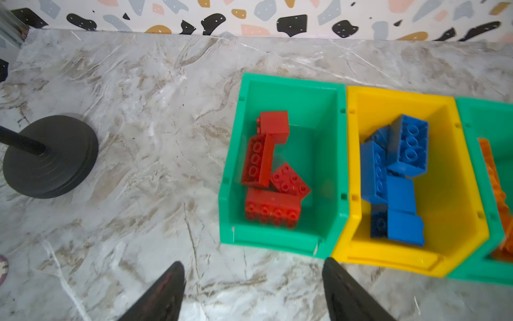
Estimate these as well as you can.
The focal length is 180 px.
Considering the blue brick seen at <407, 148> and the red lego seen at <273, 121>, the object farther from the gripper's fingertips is the blue brick.
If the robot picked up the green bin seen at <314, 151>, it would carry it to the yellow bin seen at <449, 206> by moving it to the right in the frame.
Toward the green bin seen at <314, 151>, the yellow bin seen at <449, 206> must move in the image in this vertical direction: up.
